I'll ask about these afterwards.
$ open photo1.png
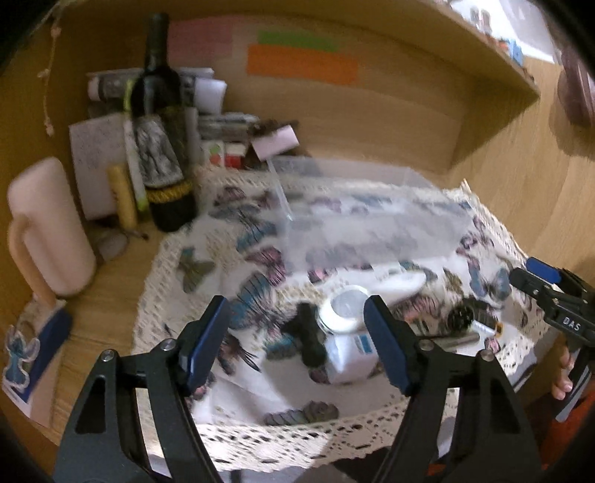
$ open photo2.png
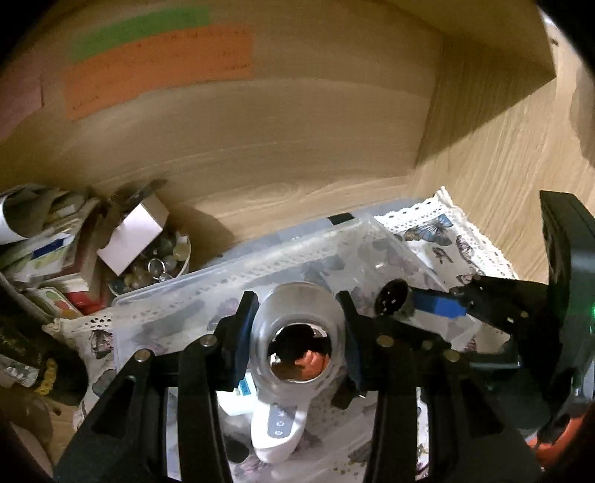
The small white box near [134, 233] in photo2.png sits 16.8cm from the camera.
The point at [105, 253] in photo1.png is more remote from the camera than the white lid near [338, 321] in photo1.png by 6.3cm.
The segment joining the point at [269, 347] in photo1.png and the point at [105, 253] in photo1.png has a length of 25.7cm.
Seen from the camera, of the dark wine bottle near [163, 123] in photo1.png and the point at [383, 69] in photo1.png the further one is the point at [383, 69] in photo1.png.
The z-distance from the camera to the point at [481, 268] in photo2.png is 28.0cm.
